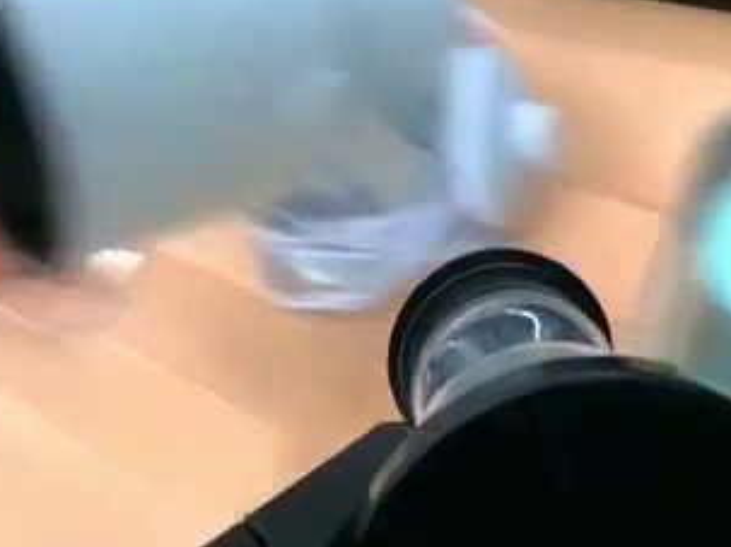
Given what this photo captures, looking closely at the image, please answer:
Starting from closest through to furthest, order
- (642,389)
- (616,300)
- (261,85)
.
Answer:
(642,389), (261,85), (616,300)

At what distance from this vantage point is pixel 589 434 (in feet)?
0.214

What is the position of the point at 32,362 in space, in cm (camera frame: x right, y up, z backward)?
(-16.1, -4.5, -41.6)

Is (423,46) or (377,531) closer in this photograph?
(377,531)

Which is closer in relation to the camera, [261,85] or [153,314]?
[261,85]

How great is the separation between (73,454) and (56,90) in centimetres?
22.8

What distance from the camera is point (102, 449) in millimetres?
372

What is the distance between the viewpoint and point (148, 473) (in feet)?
1.163

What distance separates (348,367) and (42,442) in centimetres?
15.9

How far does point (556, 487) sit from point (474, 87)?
229 mm

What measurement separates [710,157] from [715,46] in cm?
13.2

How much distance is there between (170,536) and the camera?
33.6 cm

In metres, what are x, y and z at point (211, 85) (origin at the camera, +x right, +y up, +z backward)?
(-0.039, 0.049, -0.221)

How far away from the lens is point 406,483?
67mm

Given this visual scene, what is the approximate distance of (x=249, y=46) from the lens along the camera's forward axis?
0.743ft

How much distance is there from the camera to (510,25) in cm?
37.2

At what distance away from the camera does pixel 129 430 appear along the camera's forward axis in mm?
370
